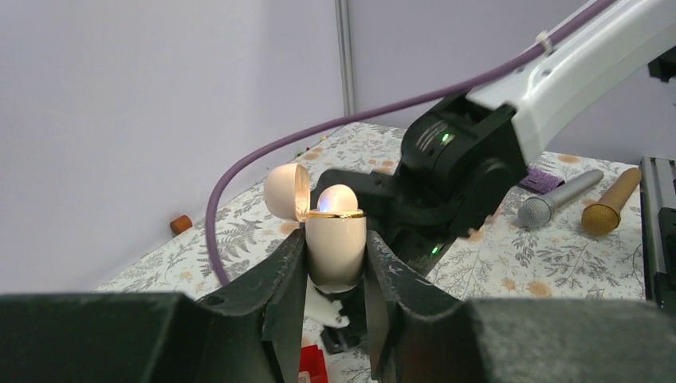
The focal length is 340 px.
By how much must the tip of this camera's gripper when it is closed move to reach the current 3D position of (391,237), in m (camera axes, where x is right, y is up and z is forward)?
(0.040, -0.012, 0.103)

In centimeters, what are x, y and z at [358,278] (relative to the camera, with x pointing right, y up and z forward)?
(0.7, -3.0, 12.5)

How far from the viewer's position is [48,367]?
3.0cm

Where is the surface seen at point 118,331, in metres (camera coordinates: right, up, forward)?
(-0.021, -0.013, 0.032)

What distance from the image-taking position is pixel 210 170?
2.306ft

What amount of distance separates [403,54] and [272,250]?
632 mm

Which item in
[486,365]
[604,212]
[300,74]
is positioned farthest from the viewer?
[300,74]

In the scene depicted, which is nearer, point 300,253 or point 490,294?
point 300,253

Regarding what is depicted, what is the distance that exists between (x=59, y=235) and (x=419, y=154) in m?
0.547

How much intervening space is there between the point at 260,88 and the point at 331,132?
296 millimetres

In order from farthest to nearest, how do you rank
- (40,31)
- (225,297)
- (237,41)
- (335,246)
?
(237,41) > (40,31) > (335,246) > (225,297)

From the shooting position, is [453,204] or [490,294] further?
[490,294]

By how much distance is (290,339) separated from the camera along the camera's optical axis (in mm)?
98

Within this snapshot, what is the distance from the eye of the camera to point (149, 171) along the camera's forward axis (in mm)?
598

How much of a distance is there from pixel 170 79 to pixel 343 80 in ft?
1.785

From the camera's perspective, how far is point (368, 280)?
11.8cm

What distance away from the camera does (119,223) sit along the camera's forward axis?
575 millimetres

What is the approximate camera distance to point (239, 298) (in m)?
0.076

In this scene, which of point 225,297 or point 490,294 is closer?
point 225,297

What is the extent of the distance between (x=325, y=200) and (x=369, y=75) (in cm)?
93.9

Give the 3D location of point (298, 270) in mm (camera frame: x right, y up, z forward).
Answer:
(-13, -25, 112)

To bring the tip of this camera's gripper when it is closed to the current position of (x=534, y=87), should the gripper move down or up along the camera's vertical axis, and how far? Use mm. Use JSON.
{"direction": "up", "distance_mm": 91}

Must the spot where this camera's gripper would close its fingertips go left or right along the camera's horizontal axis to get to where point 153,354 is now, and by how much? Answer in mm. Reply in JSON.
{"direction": "left", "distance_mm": 16}

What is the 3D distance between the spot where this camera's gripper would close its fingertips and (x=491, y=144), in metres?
0.138

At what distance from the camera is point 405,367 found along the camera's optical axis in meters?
0.062

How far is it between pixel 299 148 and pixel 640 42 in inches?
30.21

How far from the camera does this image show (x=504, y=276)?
1.614ft
